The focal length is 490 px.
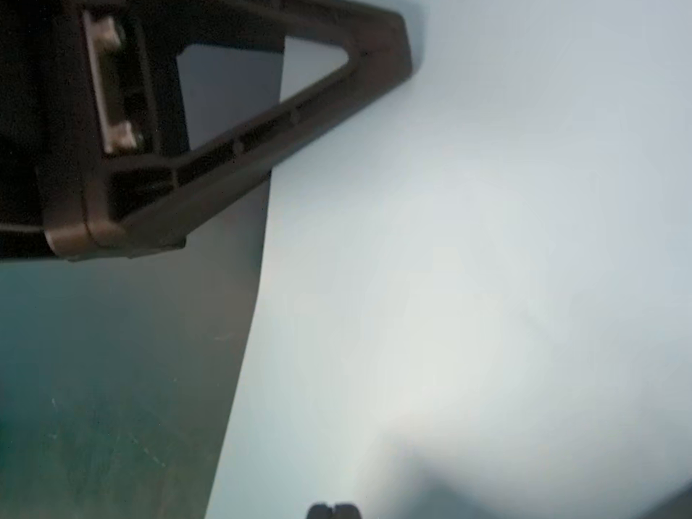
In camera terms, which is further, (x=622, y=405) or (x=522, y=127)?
(x=522, y=127)

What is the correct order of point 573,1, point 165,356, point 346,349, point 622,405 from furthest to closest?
point 165,356 → point 346,349 → point 573,1 → point 622,405

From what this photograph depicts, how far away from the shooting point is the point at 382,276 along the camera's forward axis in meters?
0.12

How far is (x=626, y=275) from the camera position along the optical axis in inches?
3.25

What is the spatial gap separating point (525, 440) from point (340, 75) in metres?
0.08

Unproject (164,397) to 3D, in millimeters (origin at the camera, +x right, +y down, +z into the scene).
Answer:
(-73, 52, 190)

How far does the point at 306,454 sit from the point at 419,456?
0.115 ft

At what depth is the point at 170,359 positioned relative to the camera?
0.19 m

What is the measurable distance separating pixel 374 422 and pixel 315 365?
24 millimetres

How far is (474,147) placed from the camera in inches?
4.23

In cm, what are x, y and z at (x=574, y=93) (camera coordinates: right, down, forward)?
(4.3, -2.9, 9.5)

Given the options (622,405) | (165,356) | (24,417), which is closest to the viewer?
(622,405)

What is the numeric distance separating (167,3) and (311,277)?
7.3cm

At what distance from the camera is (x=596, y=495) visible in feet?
0.26

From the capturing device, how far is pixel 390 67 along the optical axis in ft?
0.39

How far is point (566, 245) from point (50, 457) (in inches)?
12.04

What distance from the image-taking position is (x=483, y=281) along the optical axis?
0.10 meters

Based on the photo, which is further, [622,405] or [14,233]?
[14,233]

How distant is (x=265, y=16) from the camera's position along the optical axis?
11.8 cm

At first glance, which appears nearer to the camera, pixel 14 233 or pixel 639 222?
pixel 639 222

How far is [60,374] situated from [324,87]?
0.890 ft

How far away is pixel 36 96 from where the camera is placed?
10.6cm

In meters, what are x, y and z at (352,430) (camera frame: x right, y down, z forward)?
(0.001, 0.037, 0.114)
